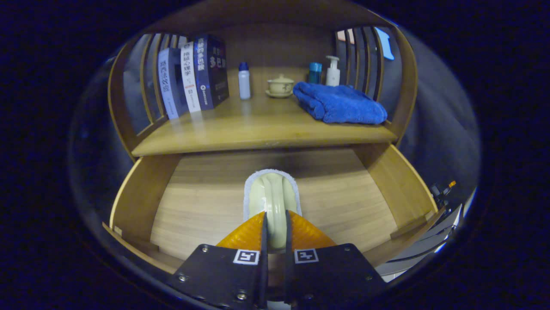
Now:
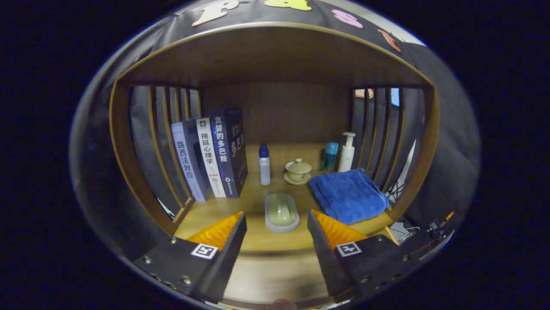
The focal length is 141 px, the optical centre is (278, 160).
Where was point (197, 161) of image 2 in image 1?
[176, 78]
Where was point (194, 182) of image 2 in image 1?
[170, 96]
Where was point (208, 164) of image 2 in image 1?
[186, 76]
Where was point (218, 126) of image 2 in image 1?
[200, 44]
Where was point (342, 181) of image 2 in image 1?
[329, 89]
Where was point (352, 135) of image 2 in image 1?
[336, 59]
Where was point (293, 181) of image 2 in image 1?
[275, 93]
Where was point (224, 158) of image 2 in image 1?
[201, 67]
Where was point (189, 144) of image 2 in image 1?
[171, 62]
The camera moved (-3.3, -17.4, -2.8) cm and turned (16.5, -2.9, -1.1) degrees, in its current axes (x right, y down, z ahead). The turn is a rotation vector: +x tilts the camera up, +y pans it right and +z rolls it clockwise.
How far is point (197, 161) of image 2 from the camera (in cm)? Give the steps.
Match in image 1: (176, 78)
Lens distortion: too large to triangulate
Depth by eye ≈ 32.1 cm
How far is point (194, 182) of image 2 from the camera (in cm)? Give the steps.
Match in image 1: (170, 96)
Lens distortion: too large to triangulate
Depth by eye ≈ 31.5 cm
